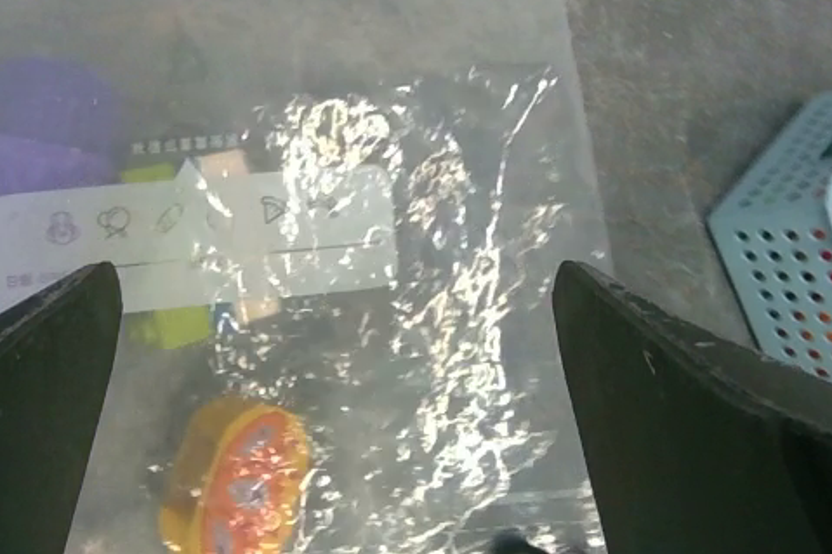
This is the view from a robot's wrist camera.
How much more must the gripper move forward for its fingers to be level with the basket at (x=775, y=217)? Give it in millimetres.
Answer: roughly 188 mm
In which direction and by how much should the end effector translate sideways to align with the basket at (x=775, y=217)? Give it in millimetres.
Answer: right 262 mm
